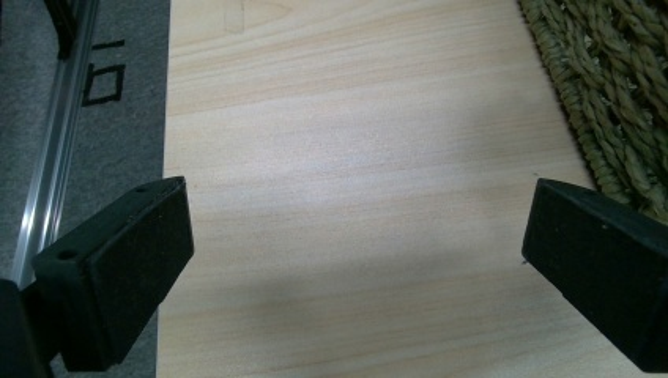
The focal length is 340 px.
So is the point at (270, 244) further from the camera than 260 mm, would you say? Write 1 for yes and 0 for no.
0
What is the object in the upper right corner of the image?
A woven, braided item resembling a basket or mat
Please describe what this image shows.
Two black gripper fingers are held apart over a pale wood-grain surface, with a woven fibre item at the upper right and a metal rail on grey carpet-like flooring at the left.
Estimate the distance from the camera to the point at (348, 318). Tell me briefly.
114 mm, roughly.
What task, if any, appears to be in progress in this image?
No clear task; the gripper is open and empty
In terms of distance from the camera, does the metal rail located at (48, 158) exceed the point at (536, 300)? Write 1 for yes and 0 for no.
1
